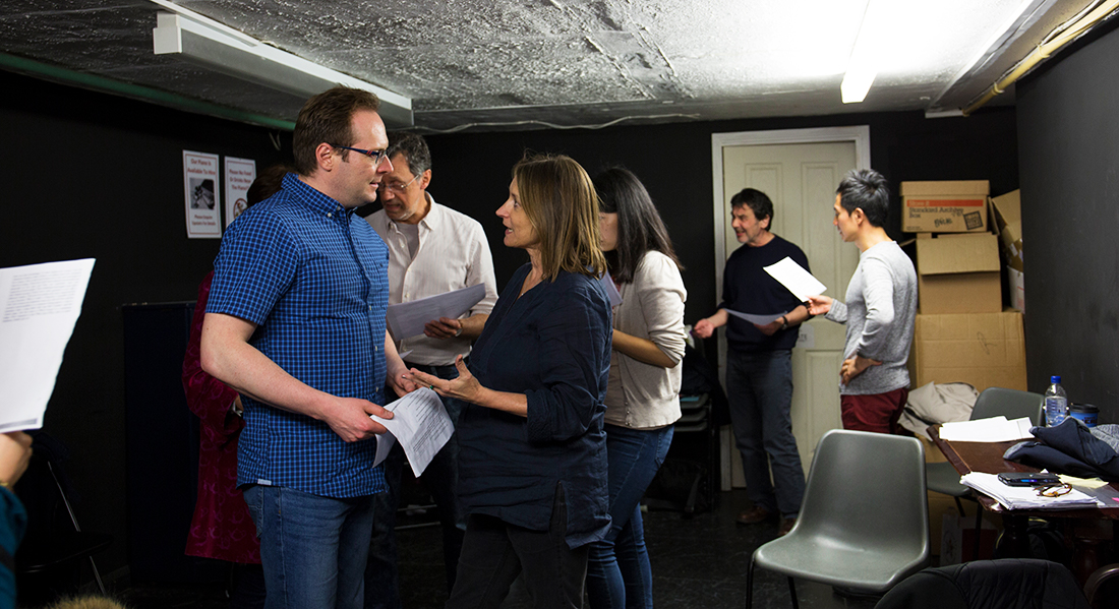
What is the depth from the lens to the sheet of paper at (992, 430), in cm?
309.0
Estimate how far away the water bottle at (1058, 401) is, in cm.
288.5
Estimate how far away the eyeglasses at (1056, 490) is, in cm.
223.0
